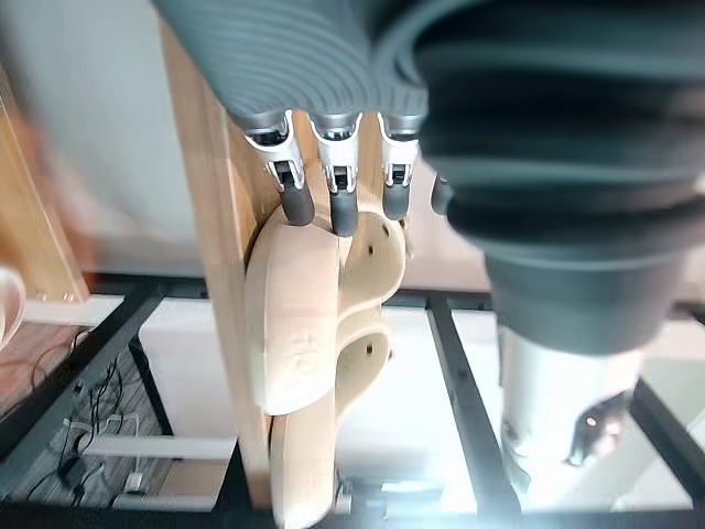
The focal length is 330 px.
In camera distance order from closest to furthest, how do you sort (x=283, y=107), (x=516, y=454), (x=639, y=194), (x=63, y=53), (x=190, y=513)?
(x=639, y=194) < (x=283, y=107) < (x=516, y=454) < (x=190, y=513) < (x=63, y=53)

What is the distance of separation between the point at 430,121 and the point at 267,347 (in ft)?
0.29

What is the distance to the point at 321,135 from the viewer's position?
0.09 meters

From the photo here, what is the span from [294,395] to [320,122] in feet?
0.31

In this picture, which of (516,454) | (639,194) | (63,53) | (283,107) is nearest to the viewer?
(639,194)

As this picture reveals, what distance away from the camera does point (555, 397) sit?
0.07m

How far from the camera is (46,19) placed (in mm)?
253

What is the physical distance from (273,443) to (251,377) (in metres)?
0.05

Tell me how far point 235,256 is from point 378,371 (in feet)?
0.64

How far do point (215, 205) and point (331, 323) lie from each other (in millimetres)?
59

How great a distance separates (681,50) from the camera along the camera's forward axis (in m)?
0.04

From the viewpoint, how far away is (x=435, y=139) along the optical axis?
2.26 inches

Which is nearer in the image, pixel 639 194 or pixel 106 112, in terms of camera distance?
pixel 639 194

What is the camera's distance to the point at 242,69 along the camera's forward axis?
6.2 cm

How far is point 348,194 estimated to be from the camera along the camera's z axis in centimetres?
12.0

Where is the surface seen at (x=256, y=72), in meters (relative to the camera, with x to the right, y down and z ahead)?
(-0.020, -0.038, 0.063)

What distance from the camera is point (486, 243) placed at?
60 mm

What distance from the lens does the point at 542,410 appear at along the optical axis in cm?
7.9

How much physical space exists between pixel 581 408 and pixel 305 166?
0.14 metres

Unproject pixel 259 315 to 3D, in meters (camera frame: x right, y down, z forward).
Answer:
(-0.035, 0.014, 0.113)

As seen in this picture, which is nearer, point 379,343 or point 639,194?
point 639,194

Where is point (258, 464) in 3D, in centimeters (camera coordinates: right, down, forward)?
(-4.7, 8.5, 14.9)

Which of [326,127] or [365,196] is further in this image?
[365,196]
